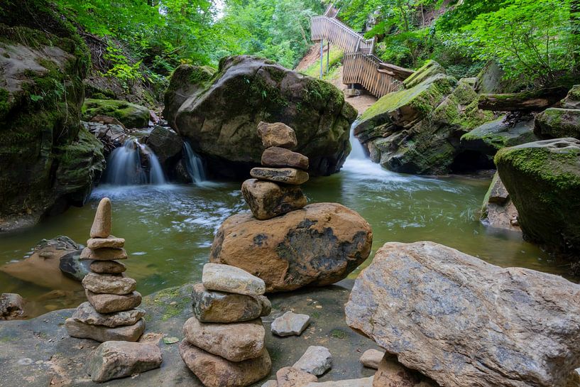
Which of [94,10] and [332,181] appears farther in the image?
[332,181]

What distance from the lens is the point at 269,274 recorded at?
13.9 ft

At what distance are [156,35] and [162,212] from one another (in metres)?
9.68

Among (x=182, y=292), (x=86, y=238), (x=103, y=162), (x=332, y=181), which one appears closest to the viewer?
(x=182, y=292)

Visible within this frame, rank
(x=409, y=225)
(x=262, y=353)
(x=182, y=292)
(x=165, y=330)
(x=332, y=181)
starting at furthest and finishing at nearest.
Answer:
(x=332, y=181), (x=409, y=225), (x=182, y=292), (x=165, y=330), (x=262, y=353)

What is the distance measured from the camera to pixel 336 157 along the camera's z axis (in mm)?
13945

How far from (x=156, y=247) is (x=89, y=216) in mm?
2792

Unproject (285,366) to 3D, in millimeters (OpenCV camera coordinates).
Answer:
(-42, 1470, 3010)

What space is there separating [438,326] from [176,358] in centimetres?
232

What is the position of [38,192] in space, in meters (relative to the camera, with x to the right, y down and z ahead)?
(-5.45, -0.03, 7.66)

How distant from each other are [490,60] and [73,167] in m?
14.6

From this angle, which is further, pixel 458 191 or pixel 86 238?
pixel 458 191

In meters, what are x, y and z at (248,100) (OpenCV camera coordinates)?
(-1.25, -2.79, 10.58)

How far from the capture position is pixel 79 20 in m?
9.23

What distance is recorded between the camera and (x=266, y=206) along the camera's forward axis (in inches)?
180

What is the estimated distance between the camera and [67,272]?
5156 mm

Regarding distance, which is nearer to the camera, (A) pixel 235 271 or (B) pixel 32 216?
(A) pixel 235 271

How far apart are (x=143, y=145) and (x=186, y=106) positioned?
207 cm

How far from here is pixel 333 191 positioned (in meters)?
11.8

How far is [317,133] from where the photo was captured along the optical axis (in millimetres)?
11633

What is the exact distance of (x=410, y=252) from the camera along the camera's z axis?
7.06ft

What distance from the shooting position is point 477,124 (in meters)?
13.1

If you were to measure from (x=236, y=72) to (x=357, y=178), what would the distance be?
6213mm
